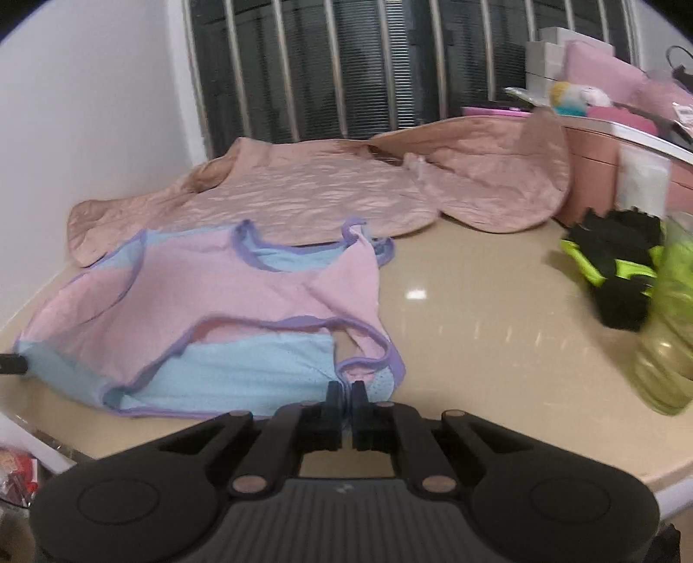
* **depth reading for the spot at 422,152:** 23 inches
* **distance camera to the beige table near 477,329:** 8 inches
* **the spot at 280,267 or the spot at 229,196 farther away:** The spot at 229,196
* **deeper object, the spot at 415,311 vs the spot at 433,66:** The spot at 433,66
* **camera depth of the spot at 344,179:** 21 inches
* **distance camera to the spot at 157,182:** 30 inches
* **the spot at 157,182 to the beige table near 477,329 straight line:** 36 inches
